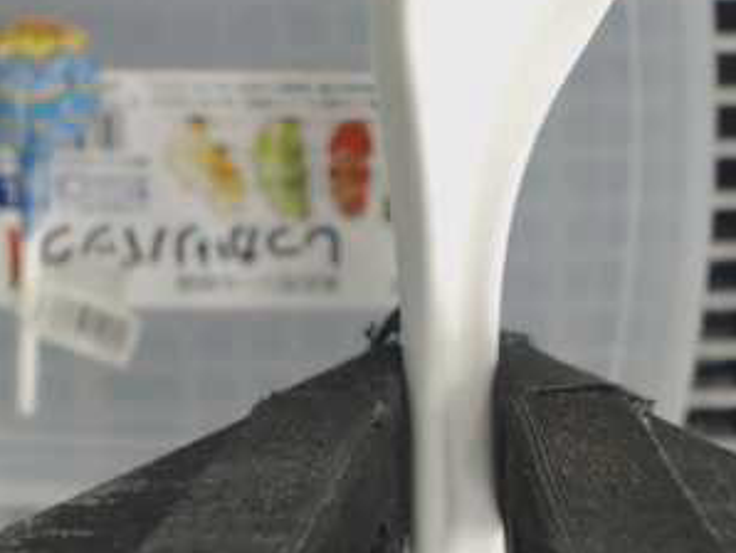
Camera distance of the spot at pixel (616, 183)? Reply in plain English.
I'd estimate 34.3 centimetres.
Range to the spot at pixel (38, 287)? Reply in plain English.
Looks like 35.7 centimetres.
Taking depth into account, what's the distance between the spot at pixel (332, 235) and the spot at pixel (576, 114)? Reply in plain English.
Close to 6.0 centimetres.
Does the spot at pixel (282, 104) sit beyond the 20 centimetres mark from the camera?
Yes.
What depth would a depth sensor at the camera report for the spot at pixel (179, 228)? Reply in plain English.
Approximately 35.2 centimetres.
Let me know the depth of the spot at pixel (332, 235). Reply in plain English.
It's roughly 35.2 centimetres from the lens.
